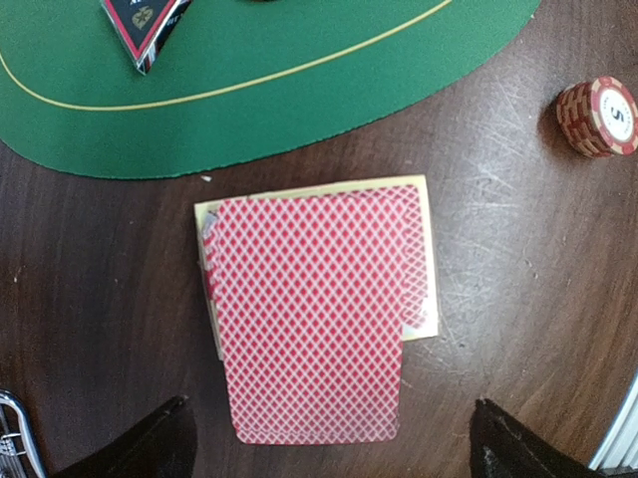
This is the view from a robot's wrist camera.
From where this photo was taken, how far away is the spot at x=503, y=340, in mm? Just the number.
148

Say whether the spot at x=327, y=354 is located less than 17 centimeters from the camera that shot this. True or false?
true

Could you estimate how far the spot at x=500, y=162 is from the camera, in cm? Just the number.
14.0

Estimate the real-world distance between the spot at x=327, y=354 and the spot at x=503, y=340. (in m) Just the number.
0.096

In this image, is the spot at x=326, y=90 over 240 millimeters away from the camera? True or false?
false

